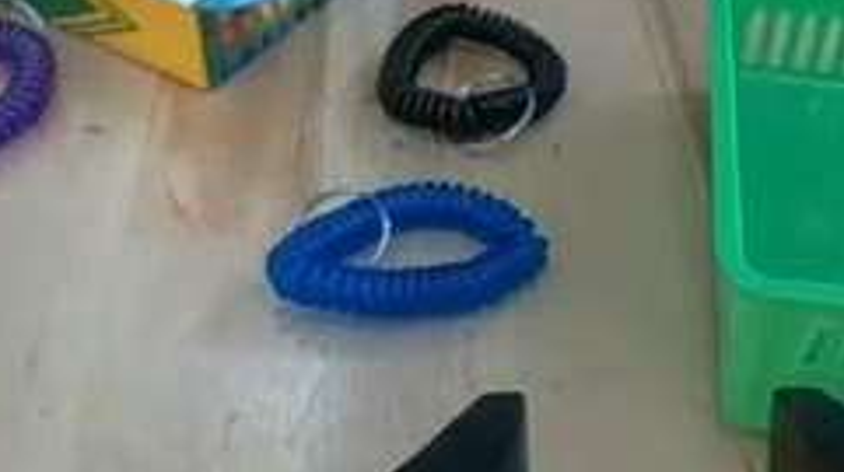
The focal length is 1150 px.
How long is the blue coil at its longest point, in centimeters?
Answer:
It's 6.0 cm long.
i need the depth for the blue coil
Measure in centimeters.
Answer:
Depth: 24.2 cm.
